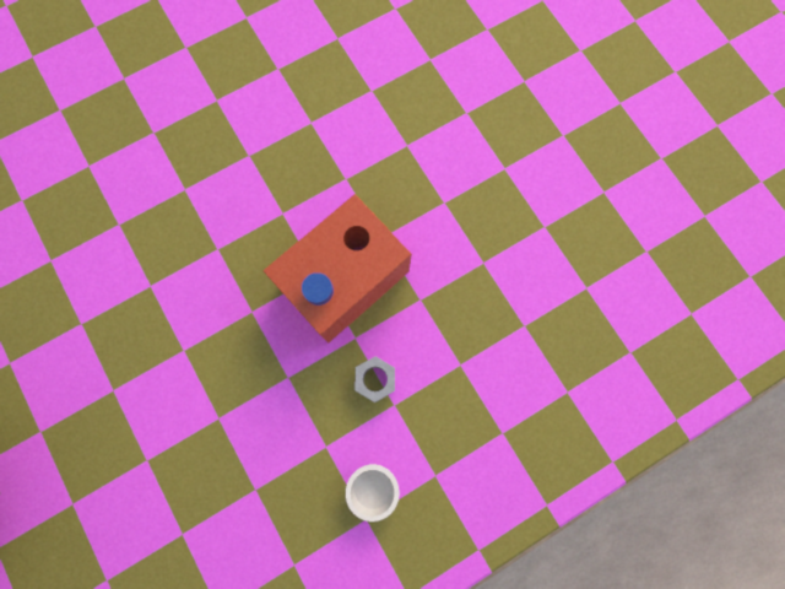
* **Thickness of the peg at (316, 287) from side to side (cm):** 1.8 centimeters
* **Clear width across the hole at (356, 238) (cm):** 1.7 centimeters
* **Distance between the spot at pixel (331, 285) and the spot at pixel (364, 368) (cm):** 6.5 centimeters
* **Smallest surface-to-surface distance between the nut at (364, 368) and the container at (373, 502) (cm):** 3.8 centimeters
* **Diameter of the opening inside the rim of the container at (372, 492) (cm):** 2.7 centimeters
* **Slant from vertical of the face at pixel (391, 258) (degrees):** 90 degrees
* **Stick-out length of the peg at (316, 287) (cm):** 1.0 centimeters
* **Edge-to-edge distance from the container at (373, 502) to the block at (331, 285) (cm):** 8.3 centimeters
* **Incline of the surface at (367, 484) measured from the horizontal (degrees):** 0 degrees
